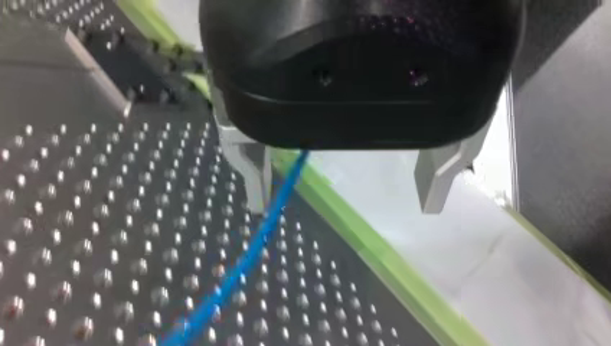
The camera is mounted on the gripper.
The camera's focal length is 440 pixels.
Kindly provide the distance between the surface at (580, 166) and the surface at (36, 325).
A: 1143 mm
B: 394 mm
C: 1946 mm
D: 671 mm
Answer:
D: 671 mm
Report the depth value at the surface at (489, 306).
A: 399 mm
B: 764 mm
C: 1464 mm
D: 208 mm
Answer:
A: 399 mm
Tell me the distance between the camera and the surface at (36, 325).
A: 292 mm
B: 181 mm
Answer:
B: 181 mm
